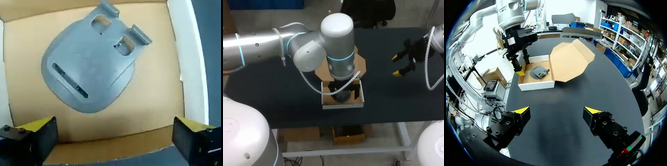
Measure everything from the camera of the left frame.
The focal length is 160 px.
1. What's the distance from my viewpoint to the grey metal phone stand at (89, 66)?
About 15.2 cm
2. Teleop here, how wide is the grey metal phone stand at (89, 66) so I can set the jaws?
About 8.6 cm
